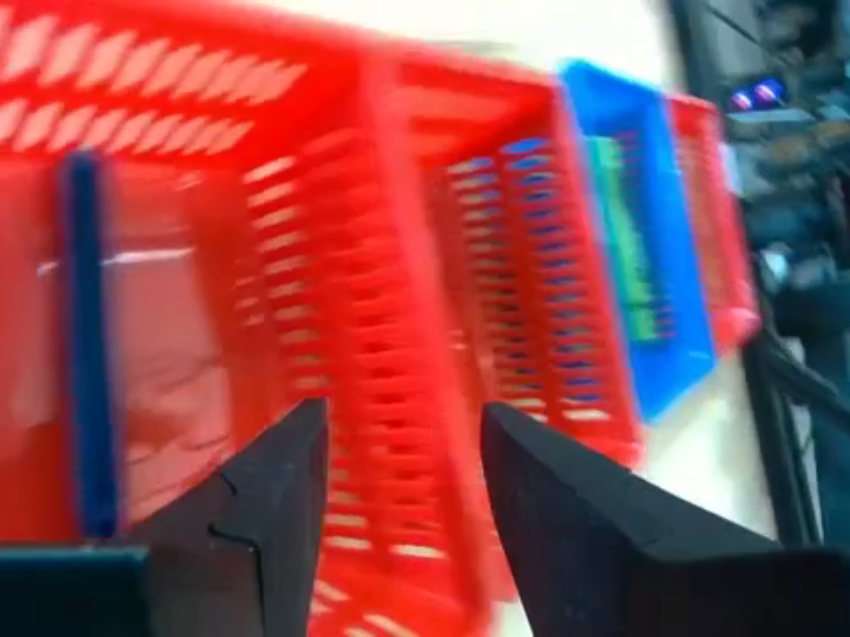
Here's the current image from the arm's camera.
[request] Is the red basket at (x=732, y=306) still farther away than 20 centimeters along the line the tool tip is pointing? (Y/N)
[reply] Y
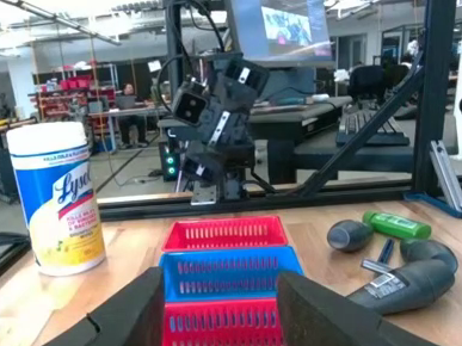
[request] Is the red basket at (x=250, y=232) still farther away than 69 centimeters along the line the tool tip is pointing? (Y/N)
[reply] N
